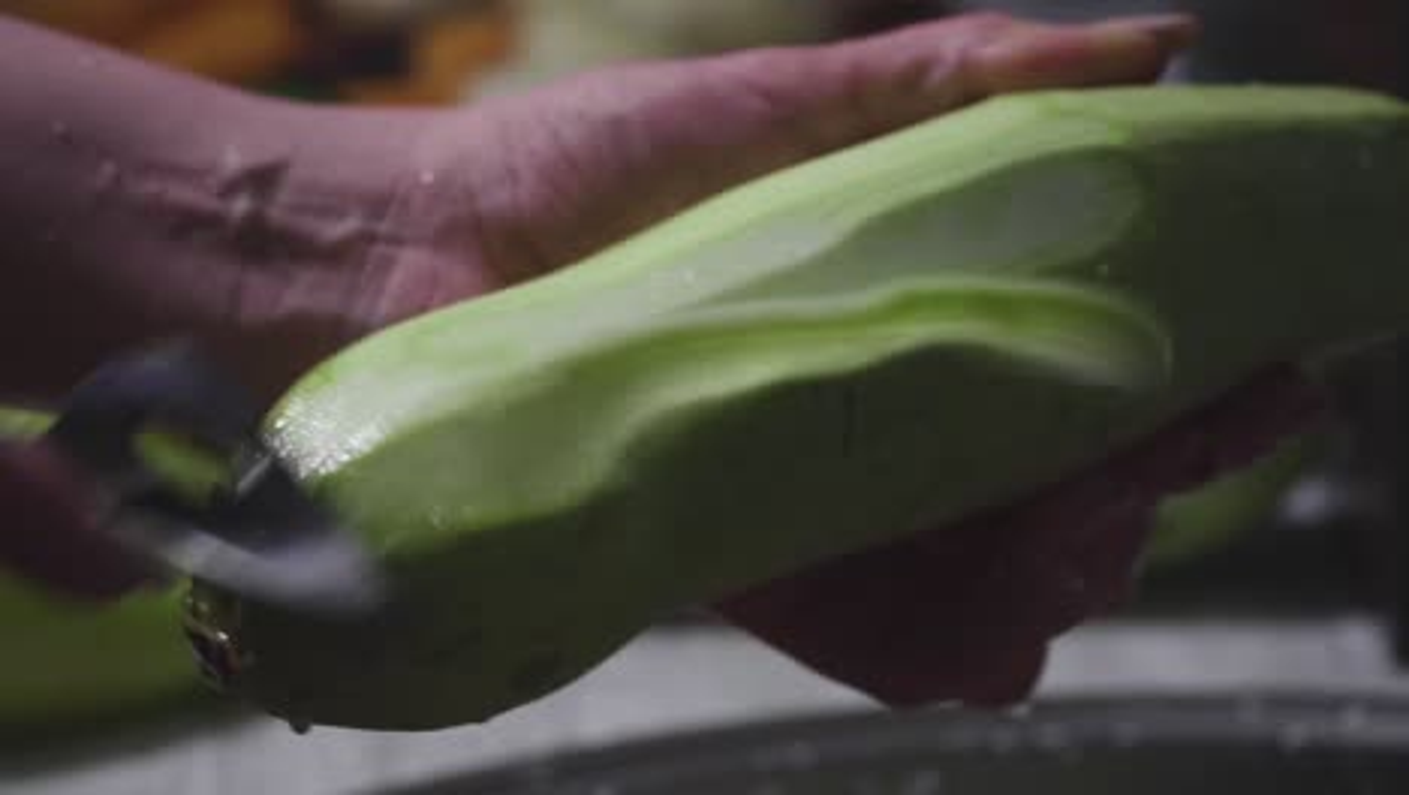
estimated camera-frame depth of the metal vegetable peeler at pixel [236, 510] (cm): 54.7
